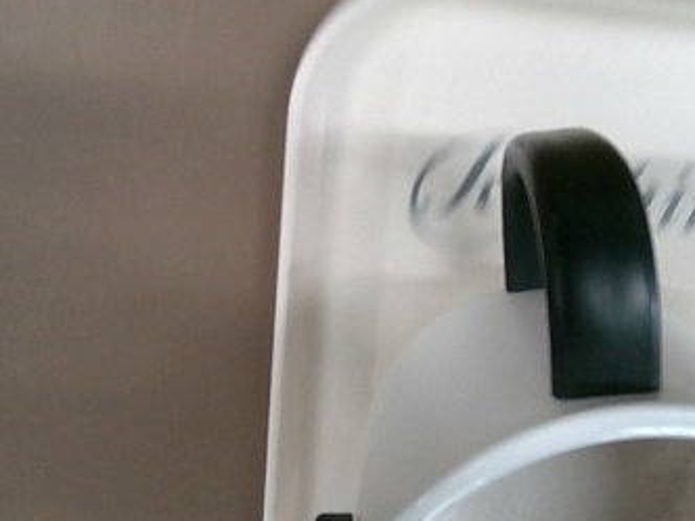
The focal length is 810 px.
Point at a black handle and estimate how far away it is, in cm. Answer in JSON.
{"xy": [589, 266], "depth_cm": 11.6}
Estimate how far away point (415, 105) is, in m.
0.19
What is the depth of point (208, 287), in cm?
20.3
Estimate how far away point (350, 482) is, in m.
0.21
